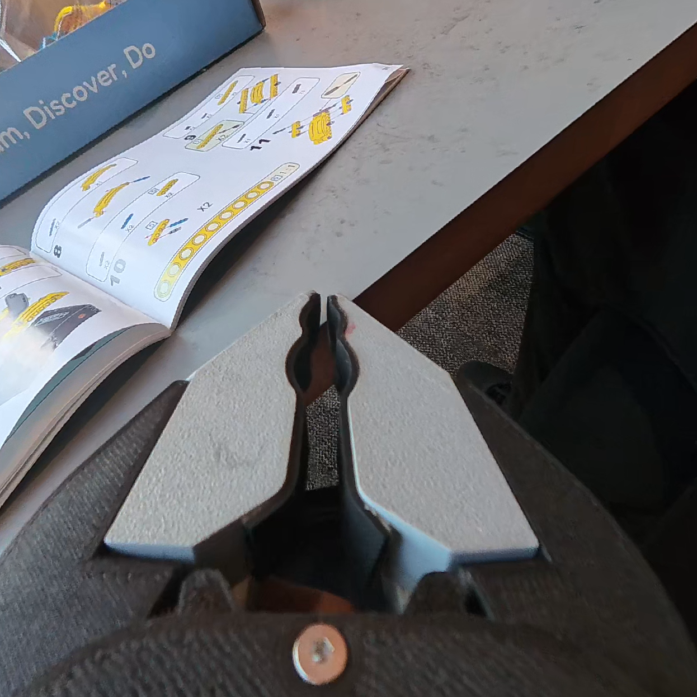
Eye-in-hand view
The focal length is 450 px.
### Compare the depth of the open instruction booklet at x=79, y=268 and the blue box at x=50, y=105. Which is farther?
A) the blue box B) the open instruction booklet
A

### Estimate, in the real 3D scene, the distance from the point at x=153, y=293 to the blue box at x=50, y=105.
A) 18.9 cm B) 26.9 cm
A

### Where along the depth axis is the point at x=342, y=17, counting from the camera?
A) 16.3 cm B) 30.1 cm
B

